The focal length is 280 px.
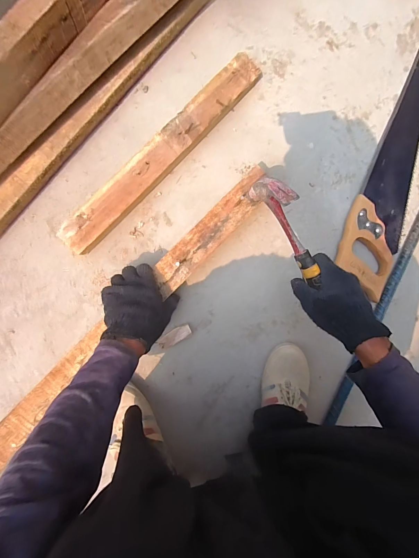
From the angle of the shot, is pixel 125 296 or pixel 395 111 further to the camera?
pixel 395 111

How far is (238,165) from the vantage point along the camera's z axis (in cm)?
54.0

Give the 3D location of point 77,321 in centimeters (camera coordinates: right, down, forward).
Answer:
(-23.8, 7.7, 50.2)

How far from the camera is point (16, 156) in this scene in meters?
0.43

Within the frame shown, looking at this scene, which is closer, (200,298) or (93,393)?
(93,393)

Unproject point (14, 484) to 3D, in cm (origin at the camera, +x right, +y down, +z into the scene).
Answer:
(-16.8, 17.7, 23.9)

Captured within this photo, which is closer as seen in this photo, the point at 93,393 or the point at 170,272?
the point at 93,393

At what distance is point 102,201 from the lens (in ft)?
1.52

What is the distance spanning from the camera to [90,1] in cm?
41.3

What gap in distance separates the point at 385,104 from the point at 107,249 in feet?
2.12

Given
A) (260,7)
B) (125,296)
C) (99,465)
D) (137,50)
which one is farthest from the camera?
(260,7)

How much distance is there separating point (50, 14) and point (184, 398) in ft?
2.05

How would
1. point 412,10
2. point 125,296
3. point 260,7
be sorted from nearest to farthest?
point 125,296
point 260,7
point 412,10

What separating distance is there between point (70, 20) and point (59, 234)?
312mm

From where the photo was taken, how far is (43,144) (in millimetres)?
453

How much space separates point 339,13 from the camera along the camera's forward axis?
1.869ft

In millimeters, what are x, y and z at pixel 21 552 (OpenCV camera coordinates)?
(-130, 190, 193)

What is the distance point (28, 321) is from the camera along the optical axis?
0.48m

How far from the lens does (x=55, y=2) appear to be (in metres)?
0.37

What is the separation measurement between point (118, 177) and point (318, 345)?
503 millimetres

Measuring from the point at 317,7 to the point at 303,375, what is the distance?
0.74 m

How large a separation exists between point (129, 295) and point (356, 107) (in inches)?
23.40

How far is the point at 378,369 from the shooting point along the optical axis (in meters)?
0.35
